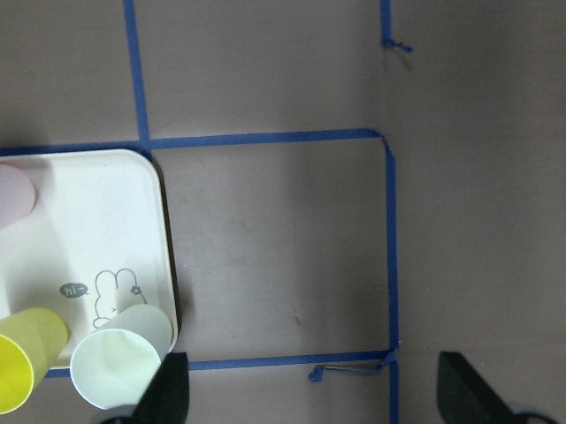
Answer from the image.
the spot at pixel (548, 337) depth value (centimetres) = 44.5
the spot at pixel (358, 86) distance from viewpoint (centimetres) = 39.6
distance from the spot at pixel (217, 86) to the spot at pixel (497, 320) (centimetres) = 38.0
